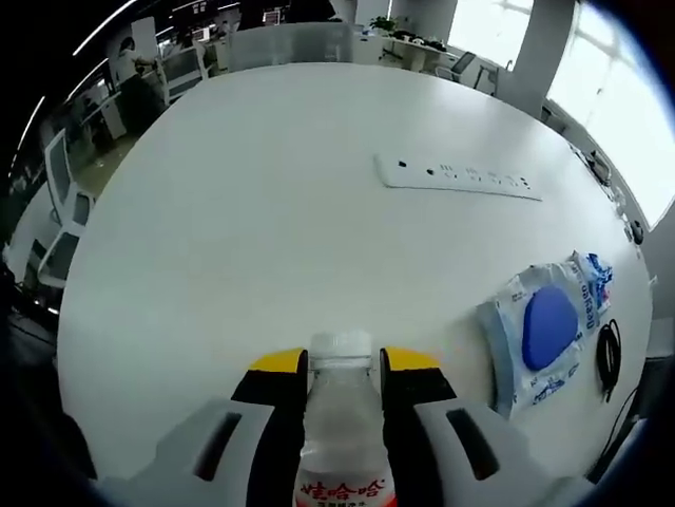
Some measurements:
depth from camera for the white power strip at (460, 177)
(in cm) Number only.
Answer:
23.7
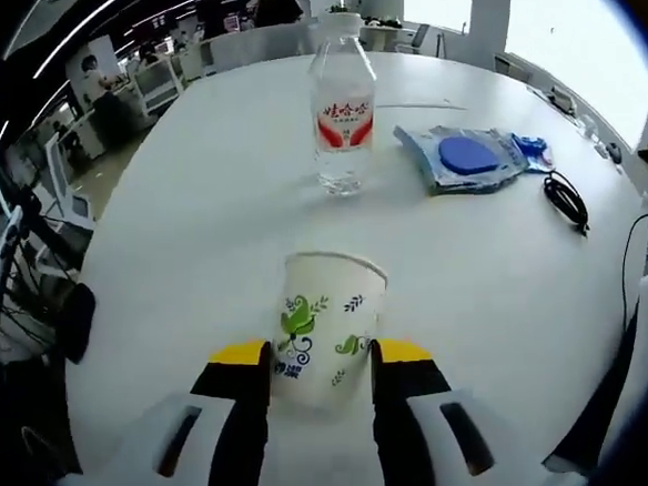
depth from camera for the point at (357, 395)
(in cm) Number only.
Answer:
14.1
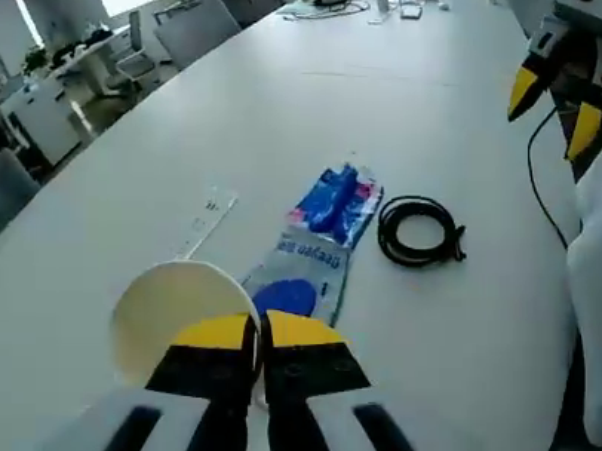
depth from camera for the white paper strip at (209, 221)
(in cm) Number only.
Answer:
49.5
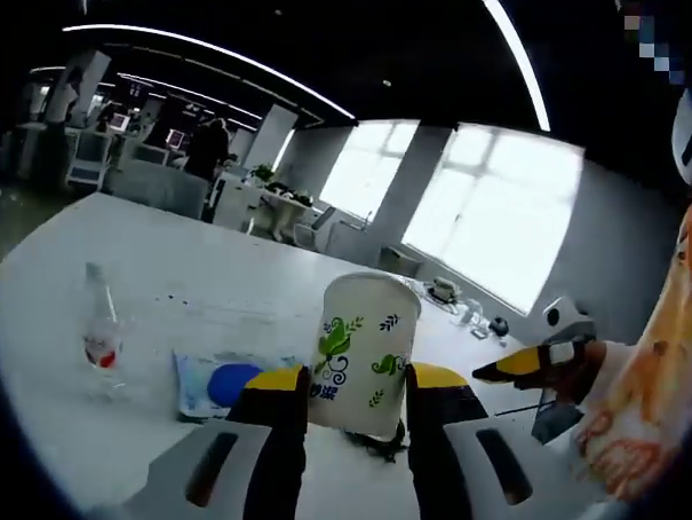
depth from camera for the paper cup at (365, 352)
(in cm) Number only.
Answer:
10.3
